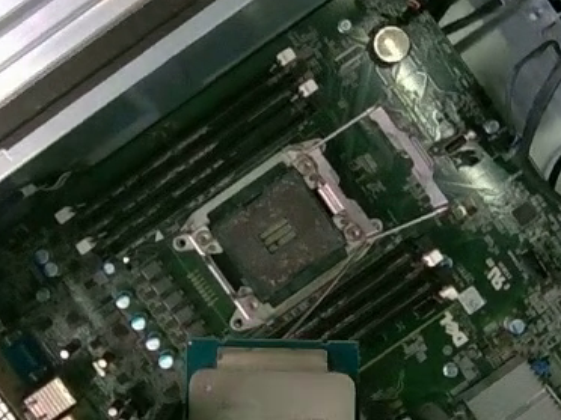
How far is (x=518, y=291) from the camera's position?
0.353 metres

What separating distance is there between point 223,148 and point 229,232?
4.7 cm

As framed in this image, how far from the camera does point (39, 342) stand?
1.093 feet

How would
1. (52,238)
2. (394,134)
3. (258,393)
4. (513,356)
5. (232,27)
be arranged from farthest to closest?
(513,356) → (52,238) → (394,134) → (232,27) → (258,393)

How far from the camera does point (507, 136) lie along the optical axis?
0.347m

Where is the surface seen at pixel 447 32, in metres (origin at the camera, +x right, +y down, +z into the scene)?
(0.097, -0.105, 0.354)

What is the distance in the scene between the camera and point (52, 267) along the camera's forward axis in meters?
0.324

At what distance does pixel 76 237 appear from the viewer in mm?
325

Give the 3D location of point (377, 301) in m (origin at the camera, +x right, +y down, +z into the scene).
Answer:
(0.054, 0.051, 0.343)

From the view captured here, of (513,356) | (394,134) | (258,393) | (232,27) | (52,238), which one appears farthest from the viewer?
(513,356)

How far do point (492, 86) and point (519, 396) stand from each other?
17.8 cm

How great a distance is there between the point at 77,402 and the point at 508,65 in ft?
1.020

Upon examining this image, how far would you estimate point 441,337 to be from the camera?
351 millimetres

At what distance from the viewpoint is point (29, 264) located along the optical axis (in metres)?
0.331

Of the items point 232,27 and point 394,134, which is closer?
point 232,27

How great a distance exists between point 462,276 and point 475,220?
0.033m

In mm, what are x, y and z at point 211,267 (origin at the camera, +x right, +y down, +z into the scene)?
(-39, 32, 333)

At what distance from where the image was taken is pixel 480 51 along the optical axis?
0.357 meters

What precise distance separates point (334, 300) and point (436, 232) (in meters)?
0.070

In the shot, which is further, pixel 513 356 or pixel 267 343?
pixel 513 356

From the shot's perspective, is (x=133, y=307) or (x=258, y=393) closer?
(x=258, y=393)

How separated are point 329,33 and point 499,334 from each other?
0.644 ft

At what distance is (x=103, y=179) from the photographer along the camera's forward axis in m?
0.330
